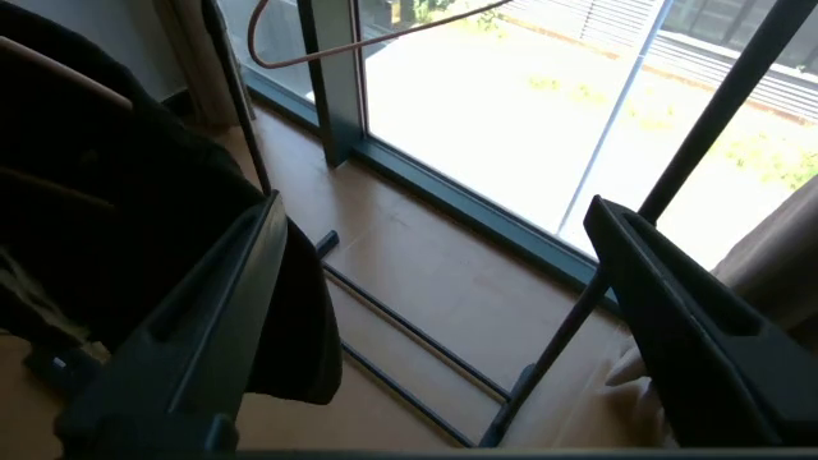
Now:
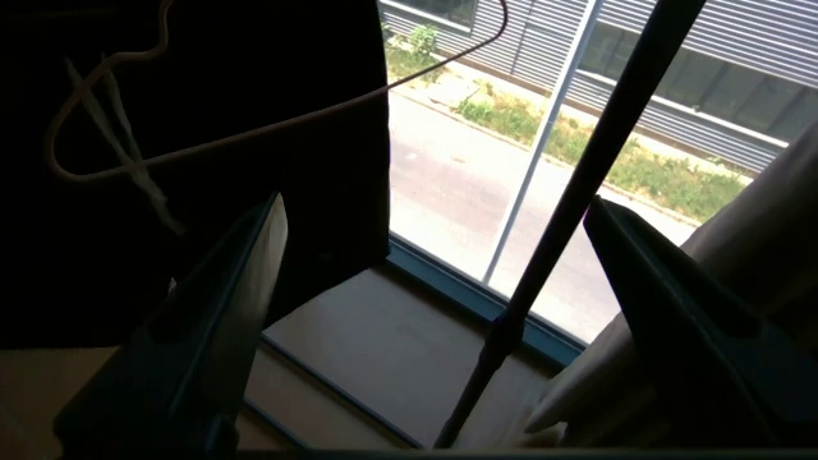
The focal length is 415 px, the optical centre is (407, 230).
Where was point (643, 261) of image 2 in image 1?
on the gripper
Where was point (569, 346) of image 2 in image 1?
hidden
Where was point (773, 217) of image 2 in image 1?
out of view
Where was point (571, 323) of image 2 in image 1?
hidden
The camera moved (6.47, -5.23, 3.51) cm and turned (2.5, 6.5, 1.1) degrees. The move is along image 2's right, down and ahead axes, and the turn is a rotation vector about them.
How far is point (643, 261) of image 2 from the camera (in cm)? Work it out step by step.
In image 1: it moves with the camera, so can't triangulate
Depth ≈ 10.2 cm
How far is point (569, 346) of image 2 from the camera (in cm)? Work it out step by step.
In image 1: hidden, so can't triangulate
Depth ≈ 113.7 cm
